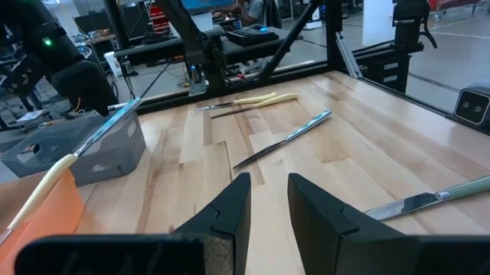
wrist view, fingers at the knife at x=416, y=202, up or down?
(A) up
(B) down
B
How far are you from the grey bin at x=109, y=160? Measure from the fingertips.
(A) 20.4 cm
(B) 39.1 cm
B
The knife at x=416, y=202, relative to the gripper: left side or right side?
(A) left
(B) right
B
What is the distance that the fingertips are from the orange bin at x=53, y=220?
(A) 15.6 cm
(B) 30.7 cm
B
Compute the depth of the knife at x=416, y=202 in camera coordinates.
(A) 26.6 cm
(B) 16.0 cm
A
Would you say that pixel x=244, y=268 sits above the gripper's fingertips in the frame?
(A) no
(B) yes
A
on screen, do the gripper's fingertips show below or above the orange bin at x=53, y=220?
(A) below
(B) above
B
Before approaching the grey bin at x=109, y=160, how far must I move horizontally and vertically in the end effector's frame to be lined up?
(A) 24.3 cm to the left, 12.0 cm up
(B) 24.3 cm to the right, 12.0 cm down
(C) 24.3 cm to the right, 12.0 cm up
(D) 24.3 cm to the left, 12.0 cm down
D
